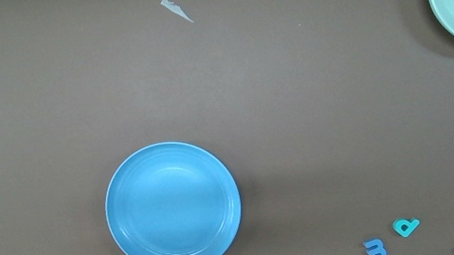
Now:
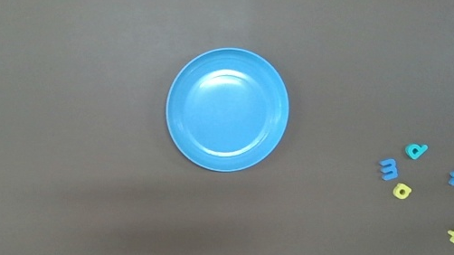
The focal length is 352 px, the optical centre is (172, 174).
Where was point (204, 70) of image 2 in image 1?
[143, 168]
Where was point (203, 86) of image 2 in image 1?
[143, 184]
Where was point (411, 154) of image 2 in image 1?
[401, 231]
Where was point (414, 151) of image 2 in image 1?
[403, 227]
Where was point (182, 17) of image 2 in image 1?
[112, 115]
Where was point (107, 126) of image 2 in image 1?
[51, 235]
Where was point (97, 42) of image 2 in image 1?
[30, 152]
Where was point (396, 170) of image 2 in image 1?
[385, 251]
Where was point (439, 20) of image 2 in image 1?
[403, 79]
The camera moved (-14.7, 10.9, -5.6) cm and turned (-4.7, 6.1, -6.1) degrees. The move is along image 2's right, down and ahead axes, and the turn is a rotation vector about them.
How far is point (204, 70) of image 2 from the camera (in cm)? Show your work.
In image 1: (143, 168)
Lens distortion: small
Corrected for the turn = (143, 168) rotated by (4.7, -6.1, 6.1) degrees = (107, 134)
Disparity in x = 107 − 204 = -97 px
Pixels from centre = 107 − 172 = -65 px
Depth = (focal length × move right − pixels from centre × move ahead) ÷ disparity = (352 × (-14.7) − (-65) × (-5.6)) ÷ (-97) = (-5174.4 − 364) ÷ (-97) = -5538.4 ÷ (-97) = 57.1 cm
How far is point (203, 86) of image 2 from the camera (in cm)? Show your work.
In image 1: (143, 184)
Lens distortion: small
Corrected for the turn = (143, 184) rotated by (4.7, -6.1, 6.1) degrees = (105, 150)
Disparity in x = 105 − 203 = -98 px
Pixels from centre = 105 − 172 = -67 px
Depth = (focal length × move right − pixels from centre × move ahead) ÷ disparity = (352 × (-14.7) − (-67) × (-5.6)) ÷ (-98) = (-5174.4 − 375.2) ÷ (-98) = -5549.6 ÷ (-98) = 56.6 cm
